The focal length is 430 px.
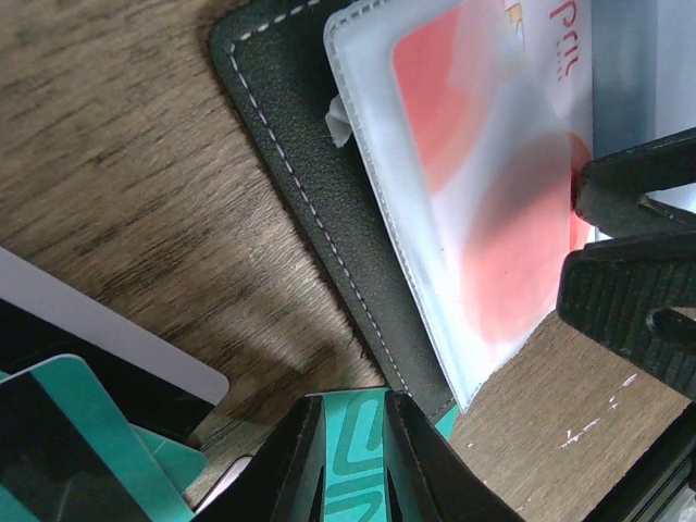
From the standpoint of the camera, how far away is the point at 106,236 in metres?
0.065

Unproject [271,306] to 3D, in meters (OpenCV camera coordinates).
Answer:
(-0.016, 0.008, 0.084)

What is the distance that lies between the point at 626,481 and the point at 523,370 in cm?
17.9

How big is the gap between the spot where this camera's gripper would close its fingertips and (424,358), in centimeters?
2.3

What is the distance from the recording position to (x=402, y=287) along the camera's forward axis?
0.093 metres

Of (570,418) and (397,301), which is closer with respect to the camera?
(397,301)

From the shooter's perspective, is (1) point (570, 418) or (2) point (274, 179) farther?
(1) point (570, 418)

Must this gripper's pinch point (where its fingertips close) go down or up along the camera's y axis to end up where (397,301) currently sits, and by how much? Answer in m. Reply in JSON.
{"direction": "up", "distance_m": 0.027}

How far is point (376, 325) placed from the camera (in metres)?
0.094

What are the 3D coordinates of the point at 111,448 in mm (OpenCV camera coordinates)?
(-42, 32, 74)

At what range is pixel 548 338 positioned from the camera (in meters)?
0.140

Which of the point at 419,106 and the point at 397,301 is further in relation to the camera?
the point at 397,301

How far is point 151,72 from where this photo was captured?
2.40 inches

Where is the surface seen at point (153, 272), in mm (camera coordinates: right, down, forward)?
(-33, 1, 70)

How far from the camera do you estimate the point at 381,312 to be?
9.3cm

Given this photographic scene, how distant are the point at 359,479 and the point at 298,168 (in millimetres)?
84

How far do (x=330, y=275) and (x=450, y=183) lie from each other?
30mm

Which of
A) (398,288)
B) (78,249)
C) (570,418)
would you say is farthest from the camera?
(570,418)

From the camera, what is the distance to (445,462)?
0.062m

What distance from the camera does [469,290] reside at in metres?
0.093

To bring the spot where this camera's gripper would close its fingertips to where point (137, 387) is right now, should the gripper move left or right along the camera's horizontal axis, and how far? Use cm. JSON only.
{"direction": "left", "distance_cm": 3.8}

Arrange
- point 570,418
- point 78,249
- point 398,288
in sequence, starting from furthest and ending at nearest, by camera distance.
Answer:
1. point 570,418
2. point 398,288
3. point 78,249

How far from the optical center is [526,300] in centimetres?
10.9

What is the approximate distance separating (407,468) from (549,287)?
0.070m

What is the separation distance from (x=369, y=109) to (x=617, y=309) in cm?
5.4

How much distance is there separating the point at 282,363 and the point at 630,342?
0.216 feet

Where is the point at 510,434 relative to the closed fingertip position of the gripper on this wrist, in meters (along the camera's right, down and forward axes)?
(0.055, 0.025, 0.054)
